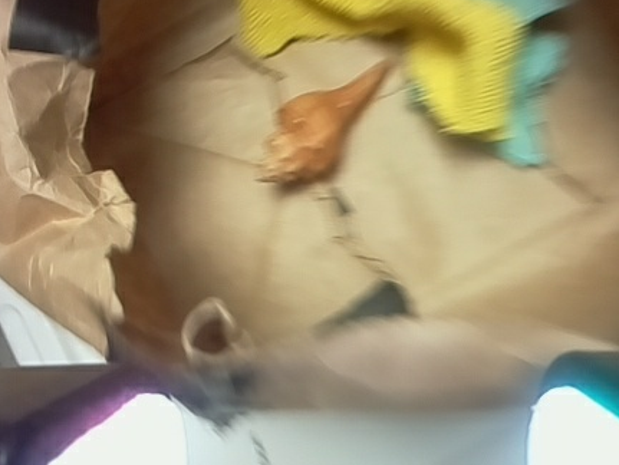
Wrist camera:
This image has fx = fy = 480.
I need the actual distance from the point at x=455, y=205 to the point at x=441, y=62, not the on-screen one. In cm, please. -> Around 6.4 cm.
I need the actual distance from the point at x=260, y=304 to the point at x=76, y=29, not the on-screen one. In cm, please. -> Around 13.1 cm.
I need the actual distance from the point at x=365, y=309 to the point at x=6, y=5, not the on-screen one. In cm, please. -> Around 17.4 cm.
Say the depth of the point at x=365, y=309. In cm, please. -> Around 21.3 cm.
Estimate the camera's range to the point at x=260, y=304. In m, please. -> Around 0.219 m.
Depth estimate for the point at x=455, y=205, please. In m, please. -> Around 0.212 m.
